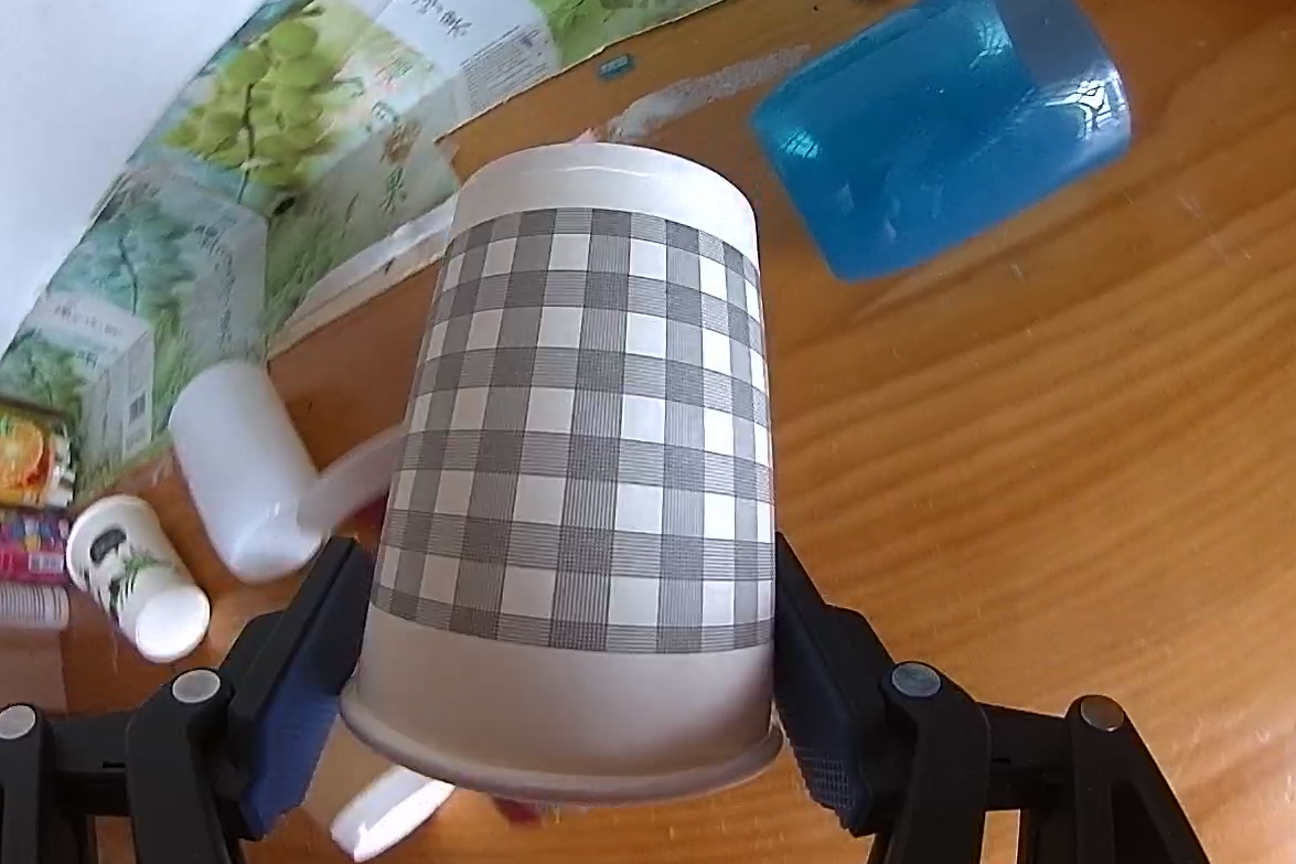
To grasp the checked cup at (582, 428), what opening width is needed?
The breadth of the checked cup at (582, 428) is about 52 mm.
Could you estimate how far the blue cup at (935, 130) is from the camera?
The blue cup at (935, 130) has a depth from the camera of 146 mm.
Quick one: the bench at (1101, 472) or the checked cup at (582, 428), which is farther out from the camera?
Depth comparison of the checked cup at (582, 428) and the bench: the farther is the bench.
